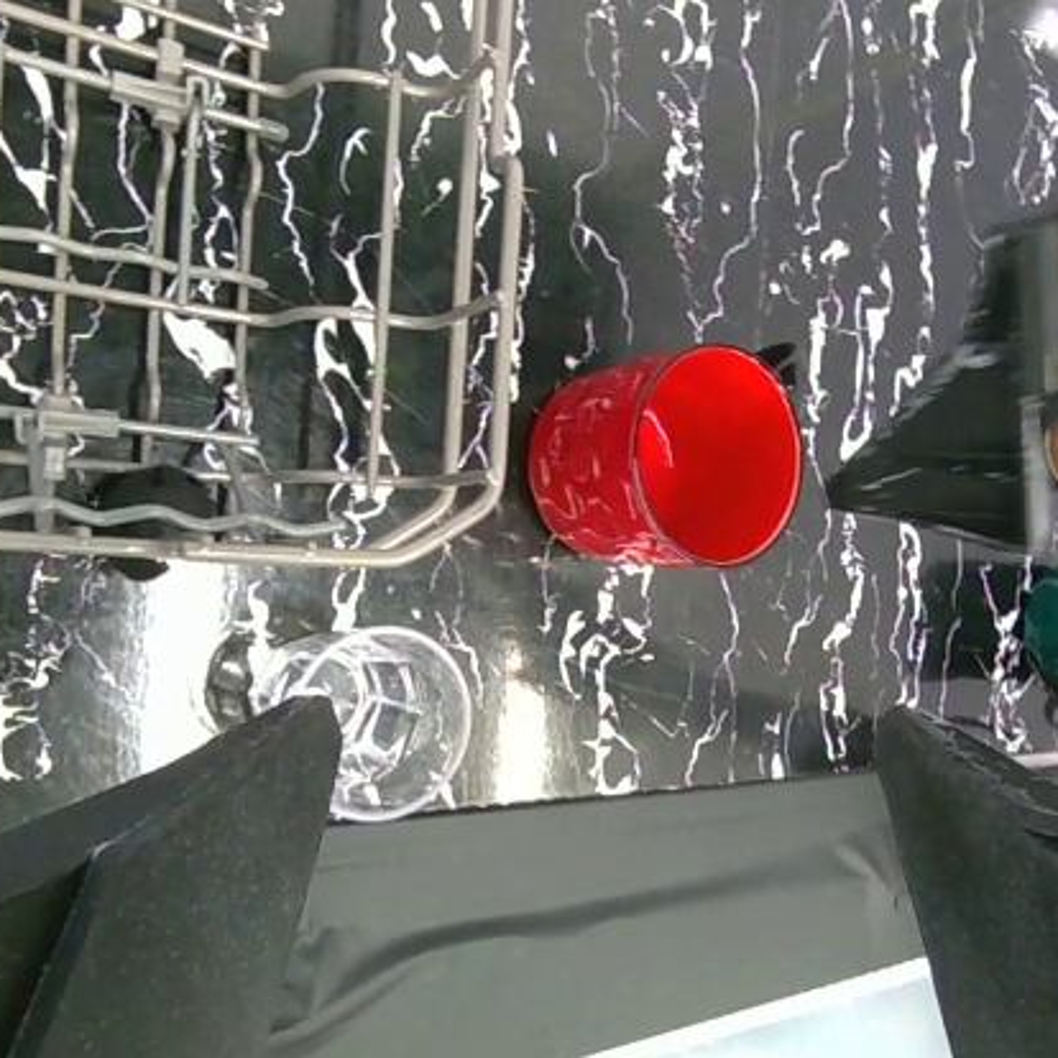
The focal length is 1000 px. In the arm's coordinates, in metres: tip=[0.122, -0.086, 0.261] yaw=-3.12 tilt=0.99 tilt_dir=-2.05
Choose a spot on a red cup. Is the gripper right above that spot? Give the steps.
Red cup: at (670, 453)
Going straight down, the gripper lands at: (191, 607)
Gap right in the picture ~ 0.209 m
Gap up in the picture ~ 0.066 m
Picture right, in the arm's axes = (cos(yaw), sin(yaw)) = (cos(-3.12), sin(-3.12)) = (-1.000, -0.022)
Picture up, in the arm's axes = (-sin(yaw), cos(yaw)) = (0.022, -1.000)
Move = gap right * picture right + gap up * picture up = 0.209 * (-1.000, -0.022) + 0.066 * (0.022, -1.000) = (-0.208, -0.071) m
Target = tip + move = (0.122, -0.086) + (-0.208, -0.071) = (-0.086, -0.157) m
Distance to move = sqrt((-0.208)**2 + (-0.071)**2) = 0.220 m
Lined up (within 0.02 m)? 0.220 >= 0.02, so no
